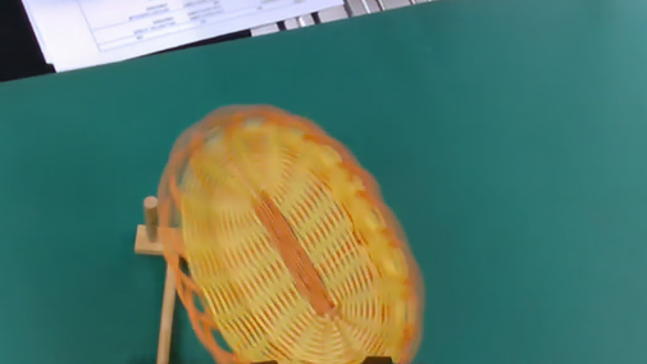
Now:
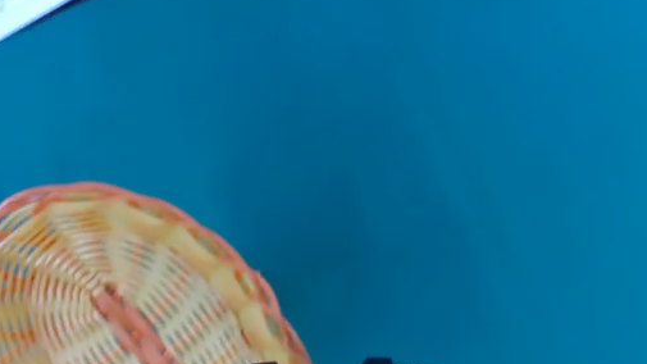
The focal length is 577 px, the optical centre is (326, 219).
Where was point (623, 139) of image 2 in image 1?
[557, 191]
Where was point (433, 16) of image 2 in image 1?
[437, 97]
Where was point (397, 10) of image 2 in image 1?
[414, 90]
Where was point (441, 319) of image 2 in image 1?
[448, 299]
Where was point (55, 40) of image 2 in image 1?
[176, 65]
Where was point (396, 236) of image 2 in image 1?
[416, 235]
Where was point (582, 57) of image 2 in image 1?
[528, 137]
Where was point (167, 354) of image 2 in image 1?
[302, 245]
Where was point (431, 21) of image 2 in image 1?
[435, 100]
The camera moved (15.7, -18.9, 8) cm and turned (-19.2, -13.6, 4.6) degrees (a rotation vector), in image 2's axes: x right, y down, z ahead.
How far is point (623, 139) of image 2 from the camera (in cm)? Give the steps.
Same point in image 1: (557, 191)
Lens distortion: small
With the camera's turn undone = (557, 191) rotated by (19.2, 13.6, -4.6) degrees = (756, -65)
Shift in y = -65 - 139 = -204 px
Pixels from centre = -65 - 219 = -284 px
Depth = (focal length * move down - pixels from centre * move ahead) / shift = (577 * (-18.9) - (-284) * 8) / (-204) = (-10905.3 - (-2272)) / (-204) = -8633.3 / (-204) = 42.3 cm
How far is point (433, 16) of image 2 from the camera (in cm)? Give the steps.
Same point in image 1: (437, 97)
Lens distortion: small
With the camera's turn undone = (437, 97) rotated by (19.2, 13.6, -4.6) degrees = (598, -170)
Shift in y = -170 - 16 = -186 px
Pixels from centre = -170 - 219 = -389 px
Depth = (focal length * move down - pixels from centre * move ahead) / shift = (577 * (-18.9) - (-389) * 8) / (-186) = (-10905.3 - (-3112)) / (-186) = -7793.3 / (-186) = 41.9 cm
